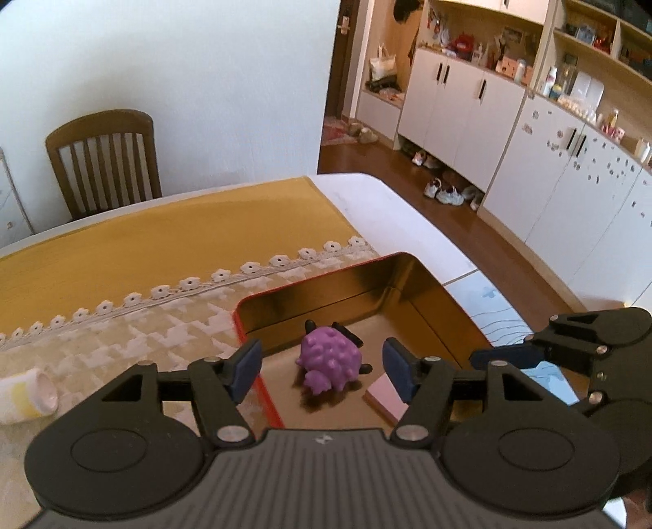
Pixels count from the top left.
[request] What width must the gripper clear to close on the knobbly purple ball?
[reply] 4.4 cm
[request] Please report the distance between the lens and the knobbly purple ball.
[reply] 21.9 cm
